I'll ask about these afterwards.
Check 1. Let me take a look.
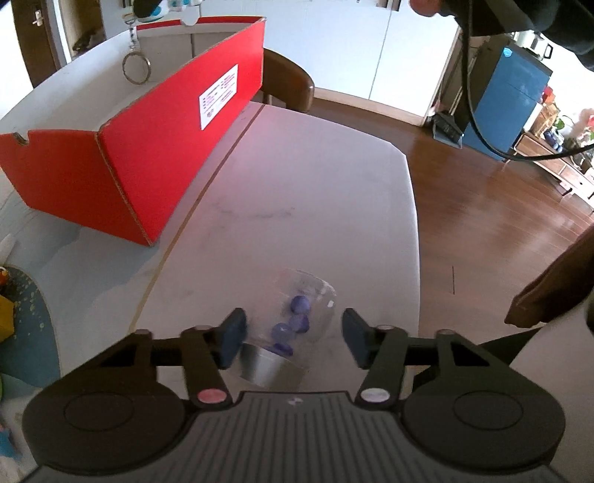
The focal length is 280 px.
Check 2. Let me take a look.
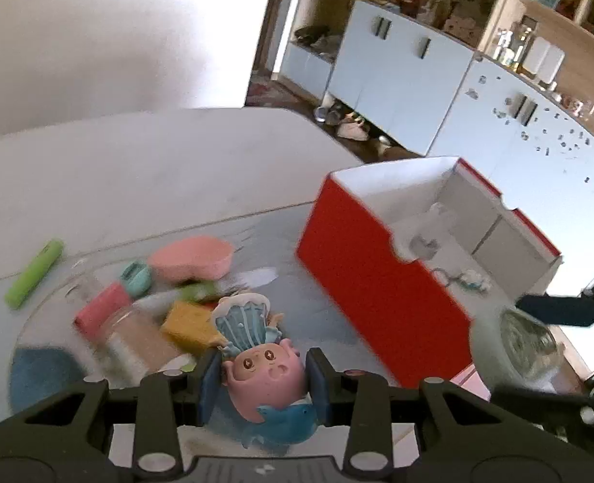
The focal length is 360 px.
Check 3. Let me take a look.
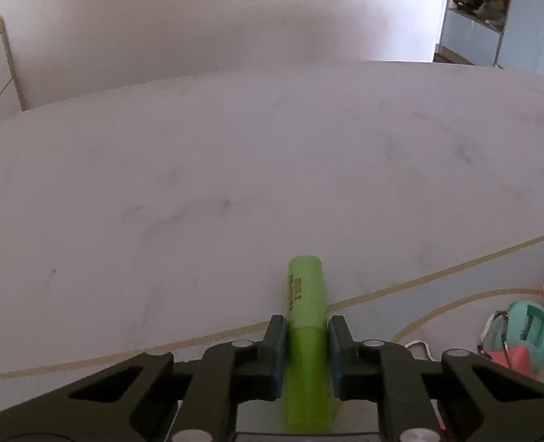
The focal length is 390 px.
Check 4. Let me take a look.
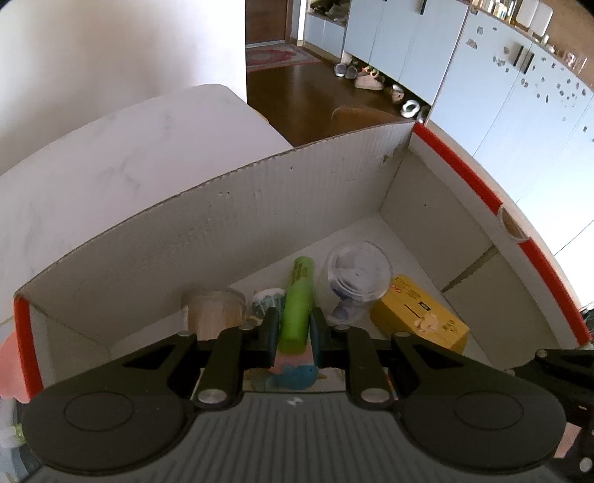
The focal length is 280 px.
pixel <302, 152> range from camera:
15.4 centimetres
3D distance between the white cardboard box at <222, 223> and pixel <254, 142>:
19.4 centimetres
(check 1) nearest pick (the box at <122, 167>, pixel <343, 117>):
the box at <122, 167>
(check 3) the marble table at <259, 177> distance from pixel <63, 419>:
22.6 centimetres
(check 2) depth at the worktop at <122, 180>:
41.0 centimetres
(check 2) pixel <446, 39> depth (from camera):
172.8 centimetres
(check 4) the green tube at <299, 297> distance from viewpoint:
14.1 centimetres
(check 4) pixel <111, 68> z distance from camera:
69.9 centimetres
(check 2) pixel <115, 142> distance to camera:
46.5 centimetres
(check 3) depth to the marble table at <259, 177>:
27.3 centimetres
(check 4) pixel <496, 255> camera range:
14.9 centimetres
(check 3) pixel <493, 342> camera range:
15.3 centimetres
